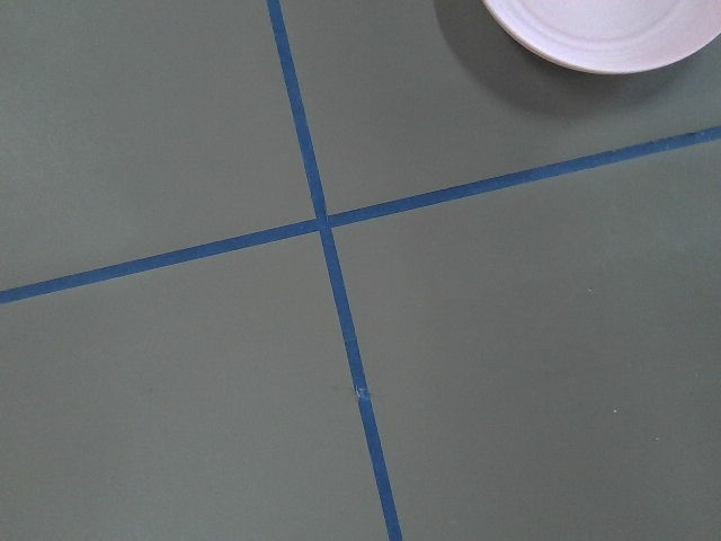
What's the depth of point (49, 409) in this frame (cm)? Digits only. 40.8
Tell me how far it is between point (438, 76) and point (486, 388). Answer in cm. Digits only. 24.7
What's the camera's distance to point (481, 76) (cm)? Digits only. 41.4
I'd like the distance from the camera to point (119, 382). Answer in cm. Digits only. 40.8
At what distance from the camera does point (438, 76) appear (cm)? Digits only. 41.5
Estimate the camera's range to point (554, 410). Answer in cm. Digits only. 40.3
Estimate how far from the lens point (719, 466) is. Answer in cm. Digits only. 40.0
